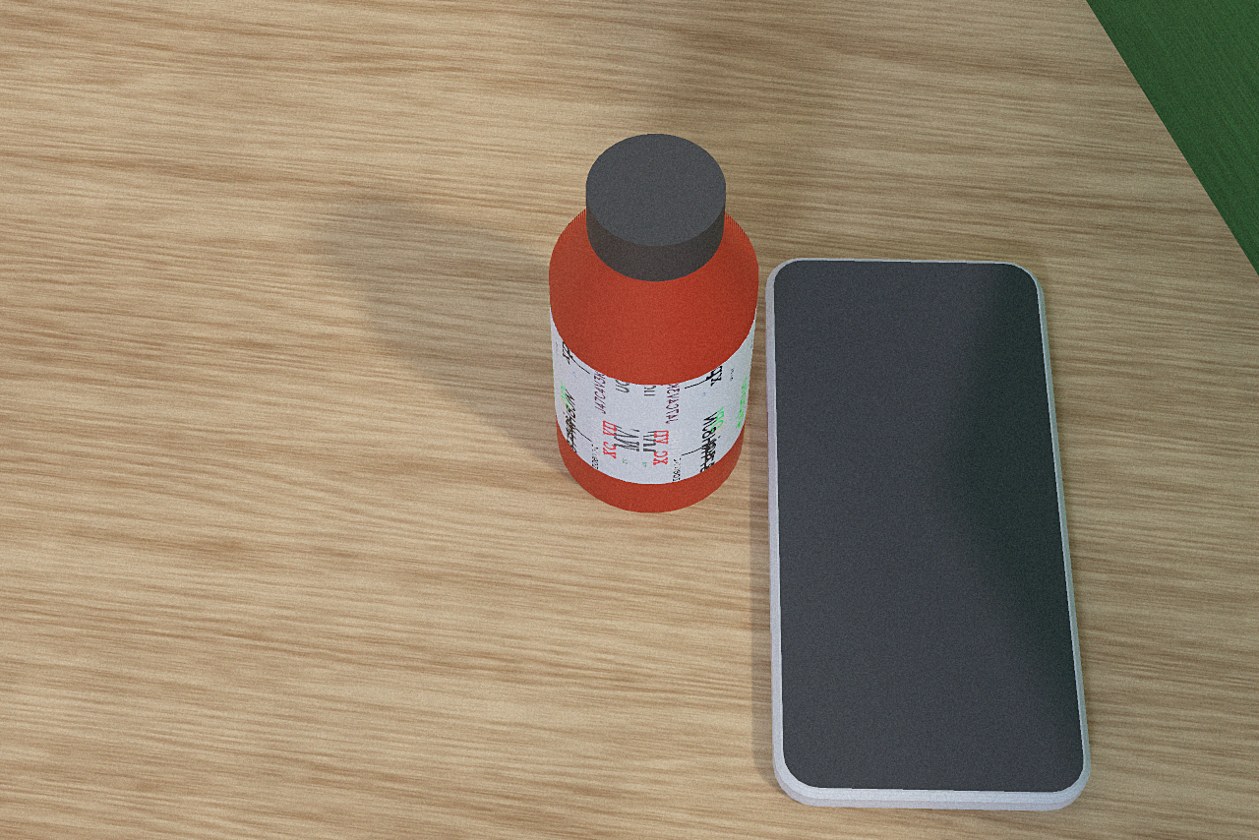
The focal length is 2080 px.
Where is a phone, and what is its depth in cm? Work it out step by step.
Location: (919, 540)
Opposite edges: (769, 536), (1066, 531)
Span in pixels = sqrt((1066 - 769)^2 + (536 - 531)^2) = 297 px
True span: about 7.2 cm
Depth = focal length * true span / span in pixels = 2080 * 7.2 / 297 = 50.4 cm
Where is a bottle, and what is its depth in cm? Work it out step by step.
Location: (652, 328)
Opposite edges: (551, 323), (754, 323)
Span in pixels = 754 - 551 = 203 px
True span: about 4.6 cm
Depth = focal length * true span / span in pixels = 2080 * 4.6 / 203 = 47.1 cm
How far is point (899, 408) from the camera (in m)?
0.52
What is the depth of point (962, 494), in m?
0.51
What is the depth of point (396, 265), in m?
0.56
